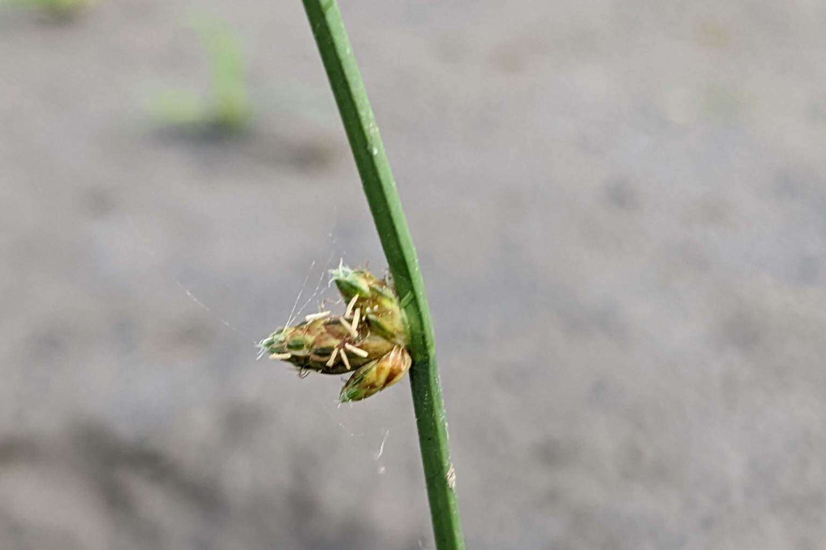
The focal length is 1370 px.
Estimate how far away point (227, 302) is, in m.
0.261
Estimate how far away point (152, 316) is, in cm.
25.5
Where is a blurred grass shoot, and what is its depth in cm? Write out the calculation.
Pixel: (217, 92)
Endpoints: (188, 128), (236, 39)
Apparent span = sqrt((236 - 188)^2 + (128 - 39)^2) = 101 px
Actual span: about 2.4 cm
Depth = focal length * actual span / apparent span = 1370 * 2.4 / 101 = 32.6 cm
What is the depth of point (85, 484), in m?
0.214
